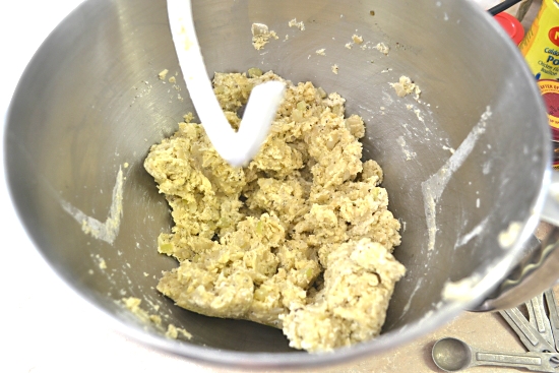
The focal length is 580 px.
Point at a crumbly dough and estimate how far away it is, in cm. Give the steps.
Pixel: (281, 222)
Endpoints: (213, 79), (364, 339)
Span in the image = √((364 - 213)² + (339 - 79)²) = 301 px
Actual span ≈ 16.5 cm
Depth = focal length · actual span / span in the image = 580 · 16.5 / 301 = 31.8 cm
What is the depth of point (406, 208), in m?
0.326
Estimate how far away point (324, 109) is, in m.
0.351
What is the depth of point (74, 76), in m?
0.289
